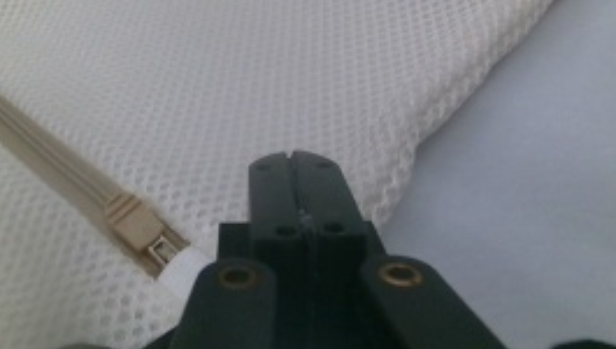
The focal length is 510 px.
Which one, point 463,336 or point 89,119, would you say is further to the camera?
point 89,119

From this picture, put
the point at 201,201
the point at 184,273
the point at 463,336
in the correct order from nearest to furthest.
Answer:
the point at 463,336 < the point at 184,273 < the point at 201,201

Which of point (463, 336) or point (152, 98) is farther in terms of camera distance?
point (152, 98)

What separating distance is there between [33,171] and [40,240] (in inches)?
1.36

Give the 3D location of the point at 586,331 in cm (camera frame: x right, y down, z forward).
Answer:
(6.4, 3.6, 12.7)

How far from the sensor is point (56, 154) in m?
0.157

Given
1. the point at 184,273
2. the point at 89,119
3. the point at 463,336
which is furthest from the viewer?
the point at 89,119

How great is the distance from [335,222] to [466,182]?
0.082m

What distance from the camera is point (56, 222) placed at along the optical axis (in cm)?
13.7

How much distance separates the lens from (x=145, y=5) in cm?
20.6

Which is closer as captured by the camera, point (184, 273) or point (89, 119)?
point (184, 273)

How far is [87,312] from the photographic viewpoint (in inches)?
4.14

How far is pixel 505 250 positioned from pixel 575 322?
22 millimetres

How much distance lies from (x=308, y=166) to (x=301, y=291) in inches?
1.13

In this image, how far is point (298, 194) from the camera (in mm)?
90

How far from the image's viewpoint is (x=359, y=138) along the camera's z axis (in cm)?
15.6

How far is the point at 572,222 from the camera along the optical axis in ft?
0.471

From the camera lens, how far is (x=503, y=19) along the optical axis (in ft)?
0.596

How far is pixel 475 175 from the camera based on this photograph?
0.503 ft

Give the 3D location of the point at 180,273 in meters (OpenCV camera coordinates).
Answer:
(-0.029, 0.022, 0.111)

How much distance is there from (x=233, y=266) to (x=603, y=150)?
12.9cm

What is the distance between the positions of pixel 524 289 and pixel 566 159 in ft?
0.148

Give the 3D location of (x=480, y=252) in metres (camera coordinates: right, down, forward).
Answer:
(0.044, 0.020, 0.139)
